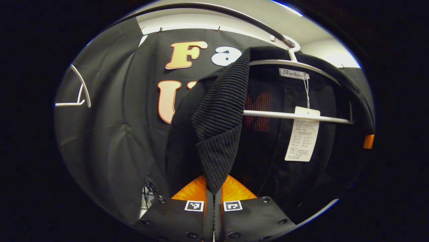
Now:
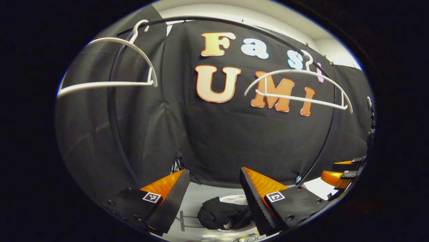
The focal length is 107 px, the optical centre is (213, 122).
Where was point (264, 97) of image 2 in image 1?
hidden
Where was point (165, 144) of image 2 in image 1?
[129, 169]
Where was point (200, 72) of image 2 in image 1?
[162, 88]
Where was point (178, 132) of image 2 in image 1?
[142, 158]
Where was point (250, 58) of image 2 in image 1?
[220, 70]
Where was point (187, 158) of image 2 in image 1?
[158, 184]
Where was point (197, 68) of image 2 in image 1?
[159, 84]
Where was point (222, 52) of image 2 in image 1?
[189, 64]
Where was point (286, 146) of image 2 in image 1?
hidden
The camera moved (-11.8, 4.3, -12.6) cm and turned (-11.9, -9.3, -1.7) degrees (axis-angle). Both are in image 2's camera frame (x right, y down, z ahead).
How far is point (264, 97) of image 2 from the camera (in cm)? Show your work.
Match in image 1: hidden, so can't triangulate
Estimated depth ≈ 69.0 cm
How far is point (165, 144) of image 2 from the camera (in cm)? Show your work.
Match in image 1: (129, 169)
Lens distortion: too large to triangulate
Estimated depth ≈ 79.0 cm
